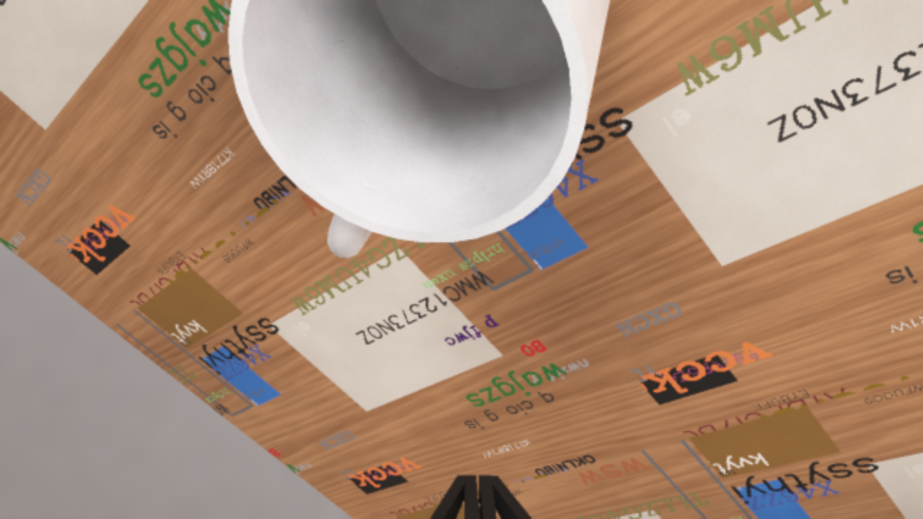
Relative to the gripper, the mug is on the left.
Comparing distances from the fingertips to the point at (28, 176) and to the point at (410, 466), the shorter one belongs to the point at (410, 466).
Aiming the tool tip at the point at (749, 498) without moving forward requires 13.5 cm right and 9.7 cm down.
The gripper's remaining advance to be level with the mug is 5.9 cm.
